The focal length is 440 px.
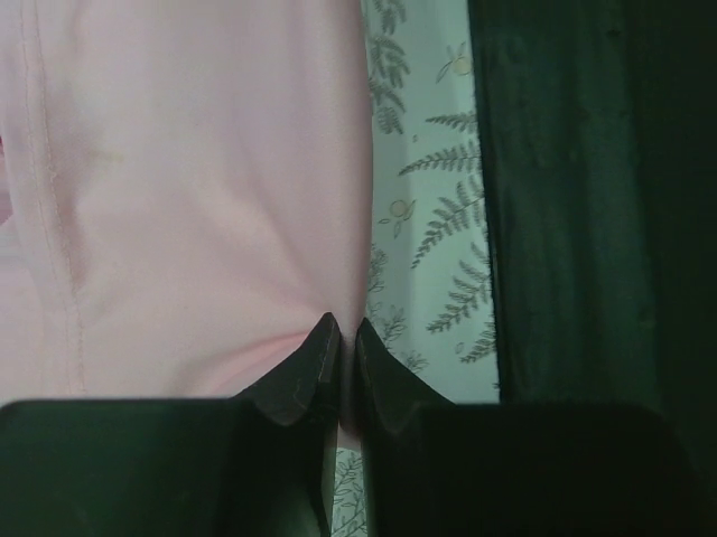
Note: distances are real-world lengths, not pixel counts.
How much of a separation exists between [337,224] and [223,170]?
6.2 cm

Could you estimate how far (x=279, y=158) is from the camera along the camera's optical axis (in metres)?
0.163

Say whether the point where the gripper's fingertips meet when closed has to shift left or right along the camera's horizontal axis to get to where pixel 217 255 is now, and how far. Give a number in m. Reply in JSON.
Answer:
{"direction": "left", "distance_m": 0.053}

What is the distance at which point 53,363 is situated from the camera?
0.199 m

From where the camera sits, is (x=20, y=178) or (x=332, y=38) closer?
(x=332, y=38)

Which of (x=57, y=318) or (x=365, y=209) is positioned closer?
(x=365, y=209)

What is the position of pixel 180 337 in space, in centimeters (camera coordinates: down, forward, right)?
(2.8, 19.2, -7.4)

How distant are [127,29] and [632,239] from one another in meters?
0.244

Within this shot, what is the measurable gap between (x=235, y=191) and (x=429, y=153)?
88mm

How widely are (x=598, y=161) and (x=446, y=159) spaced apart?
67 millimetres

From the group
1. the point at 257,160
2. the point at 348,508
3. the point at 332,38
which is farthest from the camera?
the point at 348,508

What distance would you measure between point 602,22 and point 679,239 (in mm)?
104

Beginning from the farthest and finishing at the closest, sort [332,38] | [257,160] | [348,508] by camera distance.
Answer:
[348,508] → [257,160] → [332,38]

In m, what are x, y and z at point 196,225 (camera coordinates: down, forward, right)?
(-0.020, 0.186, -0.065)

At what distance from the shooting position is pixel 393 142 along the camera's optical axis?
0.202m

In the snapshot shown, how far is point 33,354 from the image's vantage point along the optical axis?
199 millimetres

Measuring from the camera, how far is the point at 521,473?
3.0cm

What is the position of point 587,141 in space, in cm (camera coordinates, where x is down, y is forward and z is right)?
(-5.9, 19.5, 10.7)

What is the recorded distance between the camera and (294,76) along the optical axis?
0.157 m

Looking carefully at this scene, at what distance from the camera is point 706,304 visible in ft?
0.610

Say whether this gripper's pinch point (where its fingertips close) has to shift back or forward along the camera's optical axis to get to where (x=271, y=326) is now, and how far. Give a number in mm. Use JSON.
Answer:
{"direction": "forward", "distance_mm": 24}

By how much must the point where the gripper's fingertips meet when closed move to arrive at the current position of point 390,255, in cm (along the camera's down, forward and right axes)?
(-2.6, 4.9, 2.0)

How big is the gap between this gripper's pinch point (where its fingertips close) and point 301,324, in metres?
0.024

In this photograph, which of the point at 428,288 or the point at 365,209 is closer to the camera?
the point at 365,209

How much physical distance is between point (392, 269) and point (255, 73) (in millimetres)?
98

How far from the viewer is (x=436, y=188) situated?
0.652ft

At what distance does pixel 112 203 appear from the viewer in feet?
0.639
